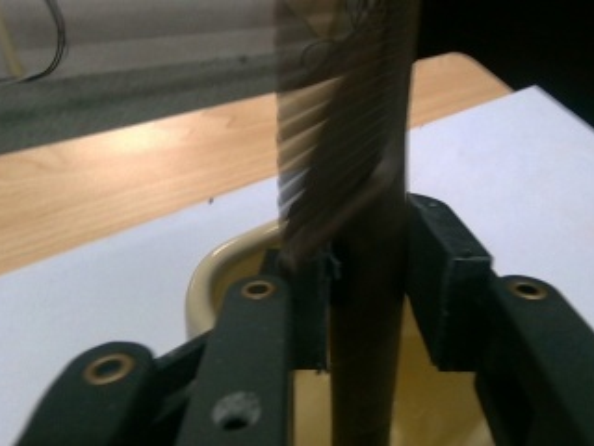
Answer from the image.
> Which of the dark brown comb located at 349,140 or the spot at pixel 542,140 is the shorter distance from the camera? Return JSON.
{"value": "dark brown comb located at 349,140"}
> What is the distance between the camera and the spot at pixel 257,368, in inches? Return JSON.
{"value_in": 2.2}
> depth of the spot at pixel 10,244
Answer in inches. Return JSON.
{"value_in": 9.3}
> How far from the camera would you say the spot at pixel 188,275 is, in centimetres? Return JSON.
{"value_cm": 22.3}
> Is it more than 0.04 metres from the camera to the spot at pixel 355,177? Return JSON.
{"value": true}
